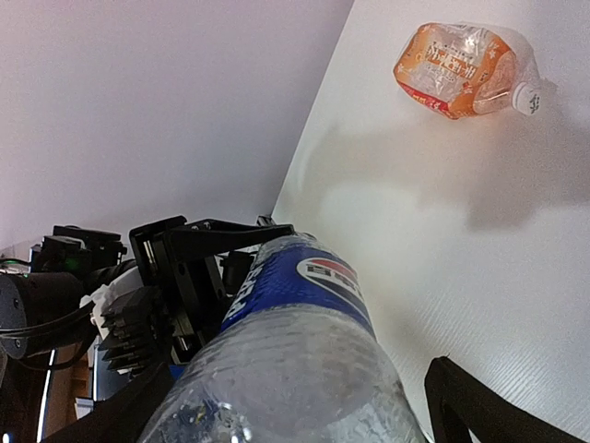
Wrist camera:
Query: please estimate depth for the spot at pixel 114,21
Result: 49.9 cm
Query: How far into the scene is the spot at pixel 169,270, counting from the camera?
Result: 18.7 cm
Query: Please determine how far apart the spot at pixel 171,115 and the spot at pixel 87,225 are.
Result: 34.7 cm
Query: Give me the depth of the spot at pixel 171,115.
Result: 64.5 cm
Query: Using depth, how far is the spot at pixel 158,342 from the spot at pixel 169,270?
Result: 6.5 cm
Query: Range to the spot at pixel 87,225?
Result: 66.7 cm
